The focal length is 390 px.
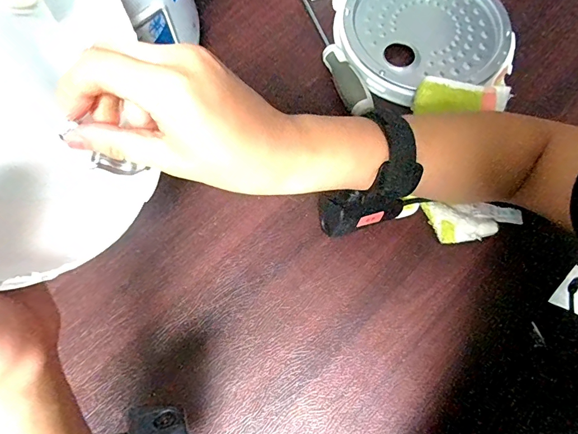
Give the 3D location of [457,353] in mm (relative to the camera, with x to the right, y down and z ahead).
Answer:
(145, 117, 318)

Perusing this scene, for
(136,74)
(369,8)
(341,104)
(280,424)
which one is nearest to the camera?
(136,74)

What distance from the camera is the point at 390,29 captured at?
44.2 cm

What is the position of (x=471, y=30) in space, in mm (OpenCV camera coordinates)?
(208, -210, 435)

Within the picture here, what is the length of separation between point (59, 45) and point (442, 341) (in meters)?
0.352

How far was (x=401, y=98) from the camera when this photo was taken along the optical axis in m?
0.410

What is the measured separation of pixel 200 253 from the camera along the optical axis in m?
0.364

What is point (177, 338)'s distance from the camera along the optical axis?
336 mm

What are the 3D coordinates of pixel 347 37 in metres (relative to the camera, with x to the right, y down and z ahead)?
(0.066, -0.197, 0.436)

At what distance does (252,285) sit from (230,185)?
0.462ft

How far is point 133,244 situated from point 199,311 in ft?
0.293

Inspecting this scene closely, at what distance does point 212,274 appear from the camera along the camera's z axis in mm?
356

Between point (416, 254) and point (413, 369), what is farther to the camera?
point (416, 254)

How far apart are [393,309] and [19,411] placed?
265mm

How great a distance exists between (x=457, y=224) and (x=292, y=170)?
0.607 feet

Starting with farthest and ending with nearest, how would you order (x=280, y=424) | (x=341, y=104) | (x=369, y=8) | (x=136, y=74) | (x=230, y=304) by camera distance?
(x=369, y=8)
(x=341, y=104)
(x=230, y=304)
(x=280, y=424)
(x=136, y=74)

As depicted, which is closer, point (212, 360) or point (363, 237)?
point (212, 360)

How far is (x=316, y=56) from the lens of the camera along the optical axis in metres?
0.444

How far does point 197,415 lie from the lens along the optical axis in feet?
1.026

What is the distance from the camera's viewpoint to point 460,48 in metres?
0.426

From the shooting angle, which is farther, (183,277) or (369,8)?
(369,8)

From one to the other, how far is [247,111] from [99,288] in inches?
9.21

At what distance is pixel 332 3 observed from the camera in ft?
1.554
